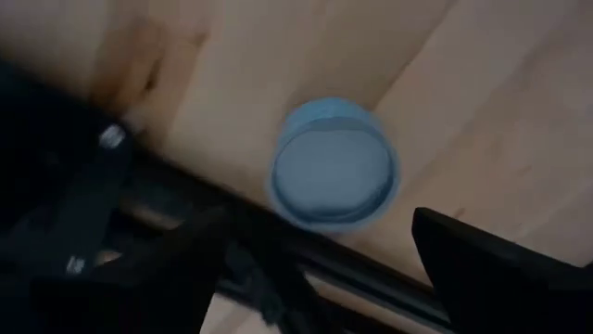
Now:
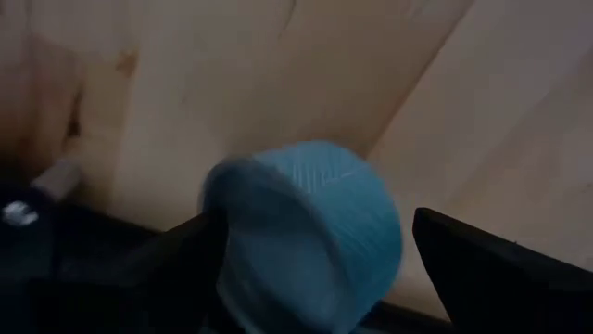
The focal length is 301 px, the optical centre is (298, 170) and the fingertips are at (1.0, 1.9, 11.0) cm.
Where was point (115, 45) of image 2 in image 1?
[193, 22]
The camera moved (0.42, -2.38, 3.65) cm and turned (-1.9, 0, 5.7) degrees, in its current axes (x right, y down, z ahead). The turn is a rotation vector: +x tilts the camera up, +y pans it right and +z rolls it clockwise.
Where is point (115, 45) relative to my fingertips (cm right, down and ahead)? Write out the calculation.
Match in image 1: (193, 22)
Lens distortion: small
Corrected for the turn = (193, 22) rotated by (1.9, 0, -5.7) degrees = (176, 21)
Shift in x = 176 - 115 = 61 px
Pixels from centre = 176 - 298 = -122 px
Depth = (focal length · move right - pixels from centre · move ahead) / shift = (301 · 0.42 - (-122) · 3.65) / 61 = (126.42 - (-445.3)) / 61 = 571.72 / 61 = 9.4 cm
Right of the camera = (x - centre x) · depth / focal length = (115 - 298) · 9.4 / 301 = -5.7 cm
Down from the camera = (y - centre y) · depth / focal length = (45 - 170) · 9.4 / 301 = -3.9 cm
From the fingertips = (right, down, depth) - fingertips = (-5.7, -3.9, 9.4) - (1.0, 1.9, 11.0) = (-6.7, -5.8, -1.6) cm
Between the fingers? no
